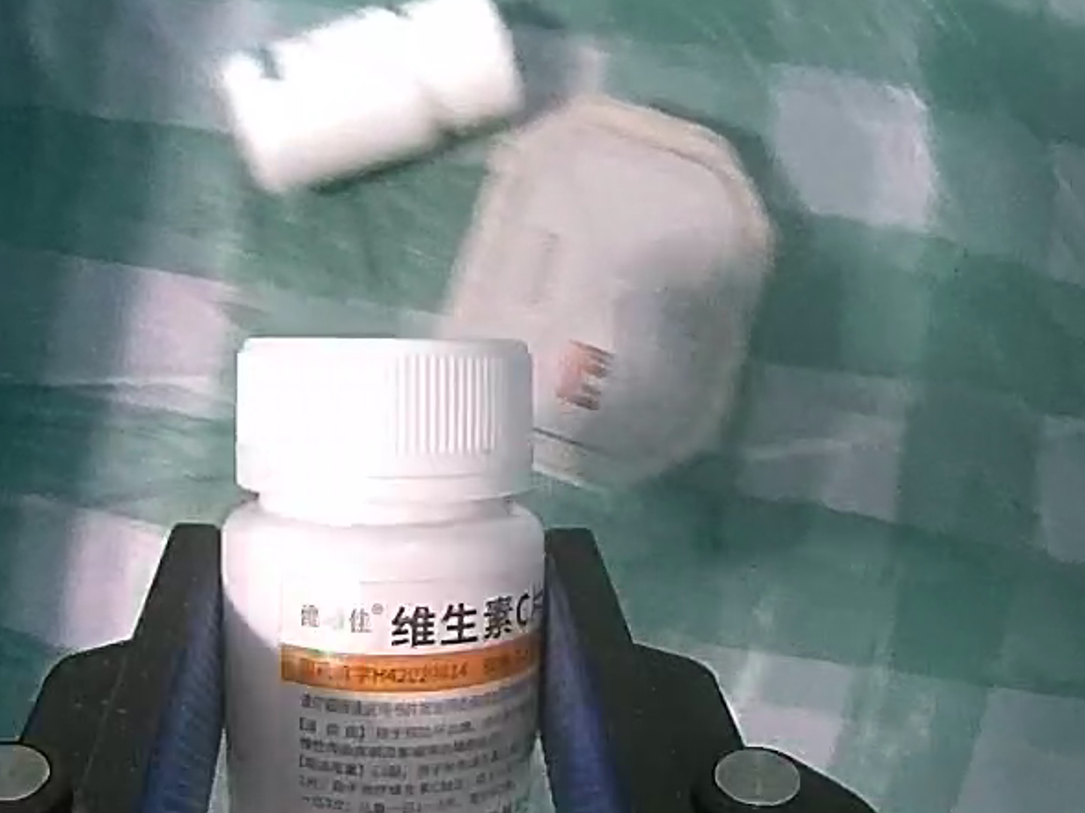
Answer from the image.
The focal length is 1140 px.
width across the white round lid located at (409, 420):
14 mm.
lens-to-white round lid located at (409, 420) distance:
98 mm.
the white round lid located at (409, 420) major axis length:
27 mm.
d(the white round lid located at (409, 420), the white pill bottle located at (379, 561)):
13 mm.
